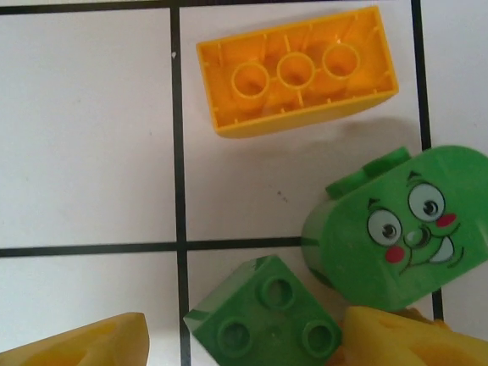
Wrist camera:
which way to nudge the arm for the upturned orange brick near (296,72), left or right right
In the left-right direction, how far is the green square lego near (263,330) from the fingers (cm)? 0.5 to the right
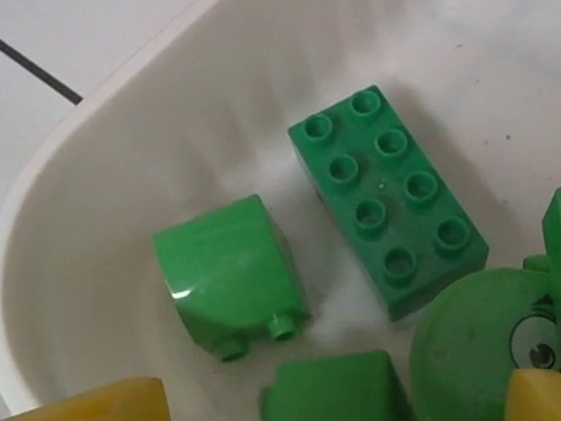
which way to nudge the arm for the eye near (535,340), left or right right
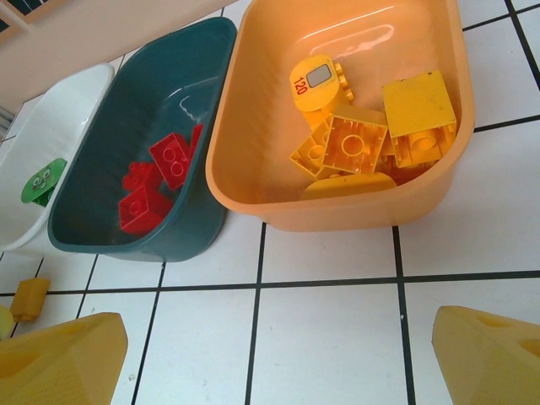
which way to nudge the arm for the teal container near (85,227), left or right left
